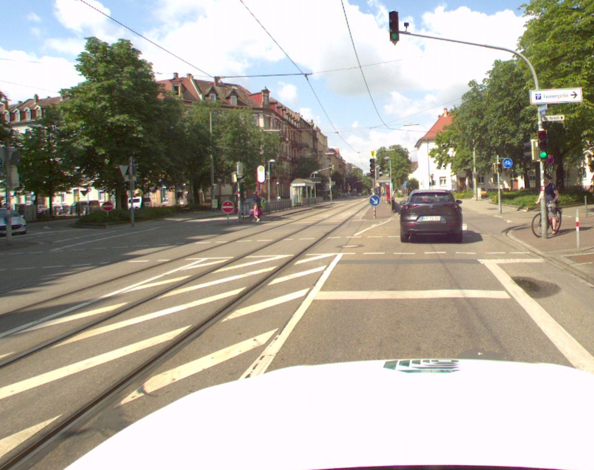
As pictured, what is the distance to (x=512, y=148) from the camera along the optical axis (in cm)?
3090

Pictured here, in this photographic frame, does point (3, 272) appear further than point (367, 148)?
No

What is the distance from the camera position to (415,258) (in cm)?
978

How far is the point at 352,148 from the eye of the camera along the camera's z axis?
2547 cm

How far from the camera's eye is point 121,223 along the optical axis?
3389 cm

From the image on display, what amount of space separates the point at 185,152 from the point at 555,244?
37.0m

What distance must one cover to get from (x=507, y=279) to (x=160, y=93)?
143 ft

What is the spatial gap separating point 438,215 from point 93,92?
31.6m

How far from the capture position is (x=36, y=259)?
15.6 m

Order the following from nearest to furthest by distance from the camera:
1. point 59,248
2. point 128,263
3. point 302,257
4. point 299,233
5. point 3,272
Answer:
point 302,257 → point 128,263 → point 3,272 → point 299,233 → point 59,248

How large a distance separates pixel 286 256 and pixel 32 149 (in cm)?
5171

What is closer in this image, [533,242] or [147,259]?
[533,242]

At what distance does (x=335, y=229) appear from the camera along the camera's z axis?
19.0 meters

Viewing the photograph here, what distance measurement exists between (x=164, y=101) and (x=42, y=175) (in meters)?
17.4

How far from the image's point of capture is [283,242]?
48.6ft

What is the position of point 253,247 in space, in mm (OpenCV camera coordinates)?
(-1059, 314, 14006)

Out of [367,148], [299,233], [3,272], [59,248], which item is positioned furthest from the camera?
[367,148]

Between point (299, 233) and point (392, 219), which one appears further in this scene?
point (392, 219)

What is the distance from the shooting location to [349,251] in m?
11.5

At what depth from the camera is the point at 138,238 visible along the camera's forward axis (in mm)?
21133

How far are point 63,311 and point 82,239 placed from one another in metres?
16.6

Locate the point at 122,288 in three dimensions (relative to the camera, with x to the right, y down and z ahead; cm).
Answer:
(-271, 83, 883)

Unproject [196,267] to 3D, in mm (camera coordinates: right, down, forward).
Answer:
(-1938, 629, 10751)
